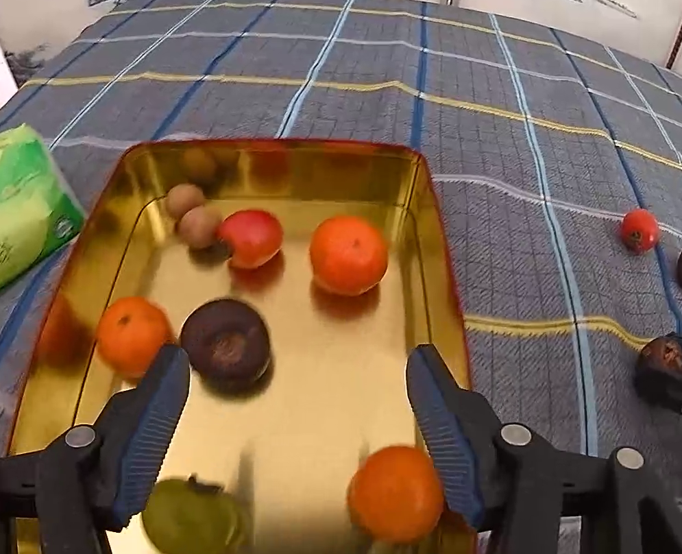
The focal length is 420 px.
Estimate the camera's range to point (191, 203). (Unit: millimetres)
roughly 232 millimetres

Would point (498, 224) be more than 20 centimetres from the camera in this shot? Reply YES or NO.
YES

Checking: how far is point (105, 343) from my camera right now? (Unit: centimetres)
roughly 17.0 centimetres

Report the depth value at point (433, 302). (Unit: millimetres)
roughly 209 millimetres

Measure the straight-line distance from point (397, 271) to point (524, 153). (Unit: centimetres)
roughly 16.7 centimetres

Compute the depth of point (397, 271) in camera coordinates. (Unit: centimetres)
roughly 23.9 centimetres

